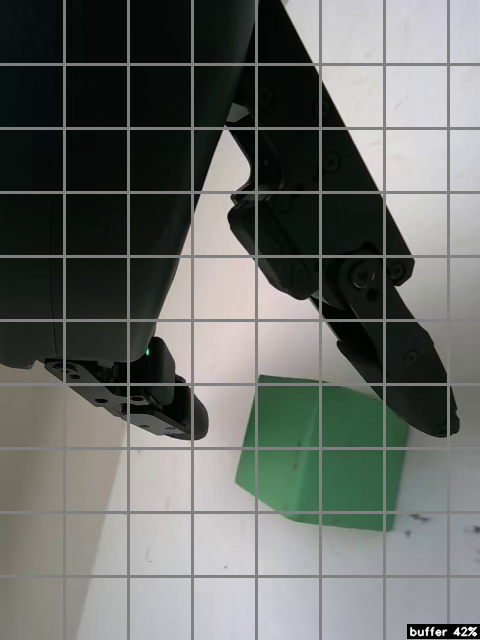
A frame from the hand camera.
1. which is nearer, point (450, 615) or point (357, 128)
Point (450, 615)
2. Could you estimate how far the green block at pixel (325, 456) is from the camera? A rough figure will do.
Roughly 135 mm
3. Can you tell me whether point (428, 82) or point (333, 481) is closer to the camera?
Point (333, 481)
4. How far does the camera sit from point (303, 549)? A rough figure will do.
Roughly 192 mm
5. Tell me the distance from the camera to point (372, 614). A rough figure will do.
Roughly 151 mm
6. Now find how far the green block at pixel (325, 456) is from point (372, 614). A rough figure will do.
Roughly 72 mm
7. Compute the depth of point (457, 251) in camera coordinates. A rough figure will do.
Roughly 165 mm
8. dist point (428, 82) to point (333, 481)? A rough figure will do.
Roughly 213 mm
